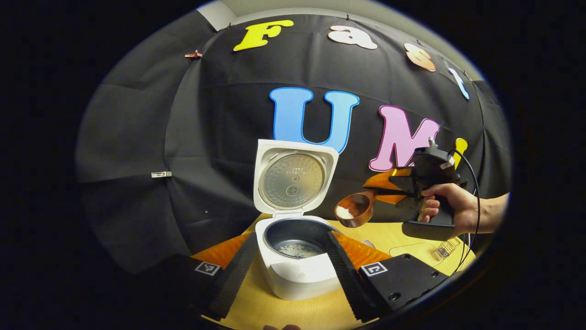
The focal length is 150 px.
Prompt: Which one is less deep in the scene, the point at (187,158) or the white rice cooker located at (300,275)?
Response: The white rice cooker located at (300,275)

Prompt: Does the point at (289,129) lie beyond 30 centimetres of the camera?
Response: Yep

Prompt: Based on this photo, what's the distance between the white rice cooker located at (300,275) and the point at (289,129)?
Response: 50.3 centimetres

Prompt: Please give distance of the point at (187,158) from the point at (393,111).
Response: 89.6 centimetres

Prompt: I want to know how far the point at (321,110) is from the camera.
Response: 49.1 centimetres

Prompt: I'd like the distance from the camera to the point at (393,111).
Response: 43.5 centimetres

